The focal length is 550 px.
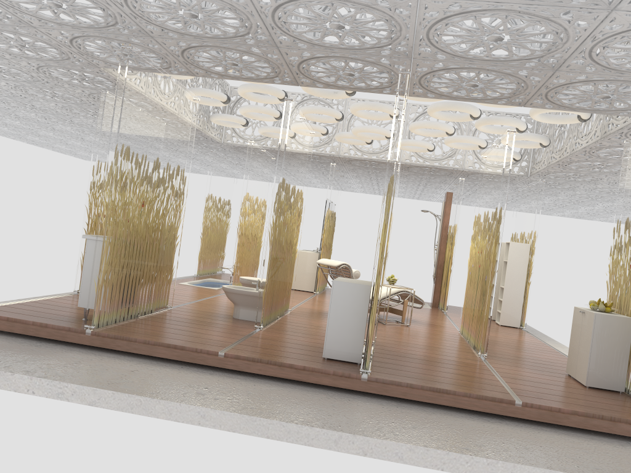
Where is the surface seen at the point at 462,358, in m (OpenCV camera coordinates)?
(1.60, 1.33, 5.94)

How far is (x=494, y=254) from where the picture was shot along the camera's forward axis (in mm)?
6230

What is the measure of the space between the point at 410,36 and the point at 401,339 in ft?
12.1

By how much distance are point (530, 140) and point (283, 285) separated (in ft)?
14.6

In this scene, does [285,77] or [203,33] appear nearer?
[203,33]

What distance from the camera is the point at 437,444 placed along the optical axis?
362 centimetres

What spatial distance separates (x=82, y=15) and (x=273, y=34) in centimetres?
173

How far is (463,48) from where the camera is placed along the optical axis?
4.53m

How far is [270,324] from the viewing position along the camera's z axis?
6492mm

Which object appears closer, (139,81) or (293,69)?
(139,81)

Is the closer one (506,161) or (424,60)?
(424,60)

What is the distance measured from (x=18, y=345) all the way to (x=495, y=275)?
4.84 m

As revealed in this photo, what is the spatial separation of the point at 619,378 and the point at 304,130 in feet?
14.7

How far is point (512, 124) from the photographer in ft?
24.9

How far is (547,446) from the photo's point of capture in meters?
3.89

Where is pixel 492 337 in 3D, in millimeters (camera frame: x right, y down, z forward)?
(2577, 1466, 7949)

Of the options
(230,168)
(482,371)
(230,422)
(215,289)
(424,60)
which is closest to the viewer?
(230,422)

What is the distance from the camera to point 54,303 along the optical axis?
6.01m

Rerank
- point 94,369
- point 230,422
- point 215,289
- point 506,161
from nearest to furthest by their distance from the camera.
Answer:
1. point 230,422
2. point 94,369
3. point 506,161
4. point 215,289

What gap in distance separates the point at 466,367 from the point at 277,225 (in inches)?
98.8

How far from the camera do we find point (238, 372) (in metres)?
4.80

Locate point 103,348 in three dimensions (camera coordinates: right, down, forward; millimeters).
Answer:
(-1948, 1026, 5015)

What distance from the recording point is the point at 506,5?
3.64 meters
